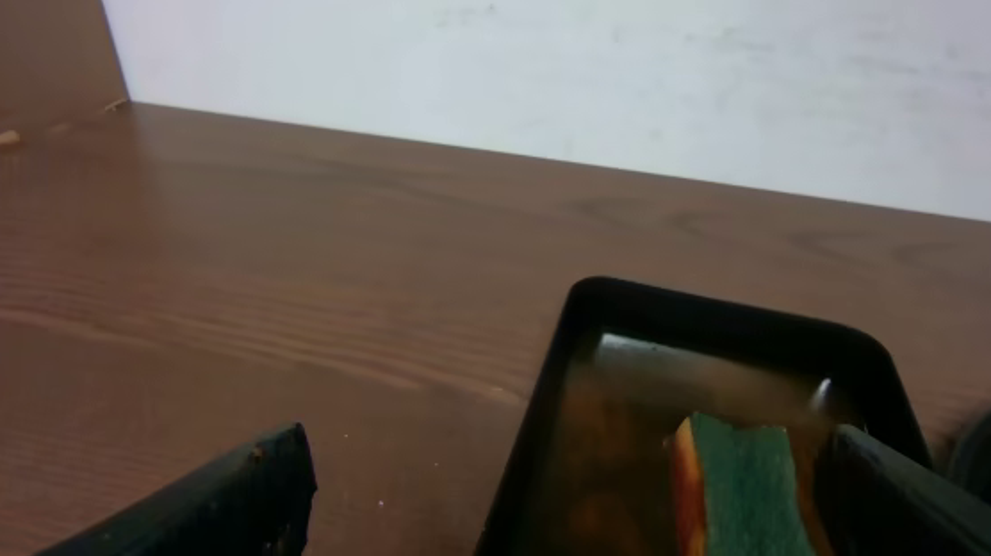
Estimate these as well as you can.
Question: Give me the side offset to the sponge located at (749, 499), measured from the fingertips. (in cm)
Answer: right by 7.8

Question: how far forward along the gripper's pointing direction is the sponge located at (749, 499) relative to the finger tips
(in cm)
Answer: 10.2

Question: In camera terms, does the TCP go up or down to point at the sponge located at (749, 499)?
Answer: down

